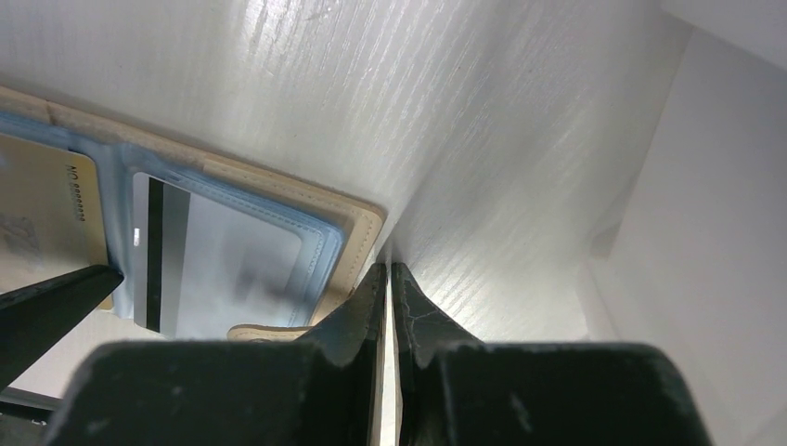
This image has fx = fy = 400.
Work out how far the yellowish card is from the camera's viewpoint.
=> 14.3 centimetres
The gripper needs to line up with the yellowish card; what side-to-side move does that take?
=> left 12.0 centimetres
